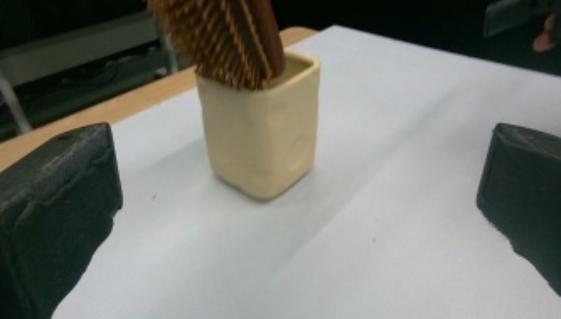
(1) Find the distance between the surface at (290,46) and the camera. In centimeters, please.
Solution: The photo places the surface at (290,46) at a depth of 63.8 cm.
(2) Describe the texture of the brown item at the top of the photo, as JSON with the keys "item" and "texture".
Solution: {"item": "brush", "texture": "bristly"}
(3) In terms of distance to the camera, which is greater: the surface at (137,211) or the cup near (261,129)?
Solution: Looking at the surface at (137,211) and the cup near (261,129), the one further back is the surface at (137,211).
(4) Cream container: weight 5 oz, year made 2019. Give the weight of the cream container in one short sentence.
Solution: The cream container weighs 5 oz.
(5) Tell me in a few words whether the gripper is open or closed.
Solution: It is open.
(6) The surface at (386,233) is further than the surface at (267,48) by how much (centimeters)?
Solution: Measured from the camera, the surface at (386,233) sits behind the surface at (267,48) by 6.7 cm.
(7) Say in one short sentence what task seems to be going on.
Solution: The gripper seems to be approaching a cream container with a brush at its opening.
